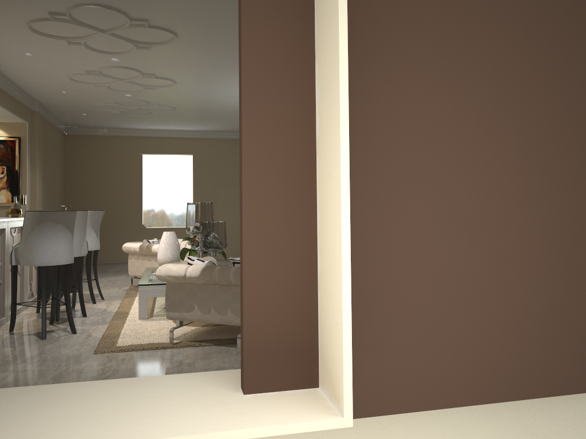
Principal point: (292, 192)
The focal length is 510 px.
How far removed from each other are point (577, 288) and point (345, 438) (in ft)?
1.89

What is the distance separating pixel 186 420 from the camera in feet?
2.57

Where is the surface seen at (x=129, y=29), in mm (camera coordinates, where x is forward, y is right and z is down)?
(4037, -1306, -1300)

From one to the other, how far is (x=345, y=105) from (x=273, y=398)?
0.51 meters

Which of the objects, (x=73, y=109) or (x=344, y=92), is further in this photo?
(x=73, y=109)

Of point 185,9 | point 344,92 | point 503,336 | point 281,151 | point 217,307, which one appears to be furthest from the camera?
point 185,9

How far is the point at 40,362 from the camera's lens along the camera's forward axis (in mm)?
3120

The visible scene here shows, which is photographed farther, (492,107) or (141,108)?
(141,108)

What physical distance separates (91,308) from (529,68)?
4655 millimetres

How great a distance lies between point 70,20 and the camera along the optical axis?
12.5ft

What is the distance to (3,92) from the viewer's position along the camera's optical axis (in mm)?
5542

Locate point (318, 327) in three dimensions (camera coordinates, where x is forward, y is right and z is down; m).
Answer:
(0.92, 0.05, 0.25)

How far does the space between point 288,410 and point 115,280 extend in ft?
21.1

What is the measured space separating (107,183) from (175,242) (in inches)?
166

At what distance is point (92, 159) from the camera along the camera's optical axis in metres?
8.93

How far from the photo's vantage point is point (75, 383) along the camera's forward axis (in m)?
0.96

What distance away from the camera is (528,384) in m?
1.02

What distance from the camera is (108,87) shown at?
5930 mm

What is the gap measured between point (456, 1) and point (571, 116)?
344 mm

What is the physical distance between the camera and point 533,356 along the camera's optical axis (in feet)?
3.37

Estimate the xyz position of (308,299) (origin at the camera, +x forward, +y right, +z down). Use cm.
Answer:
(92, 3, 19)

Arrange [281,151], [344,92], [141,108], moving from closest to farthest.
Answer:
[344,92]
[281,151]
[141,108]

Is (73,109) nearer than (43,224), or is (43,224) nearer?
(43,224)
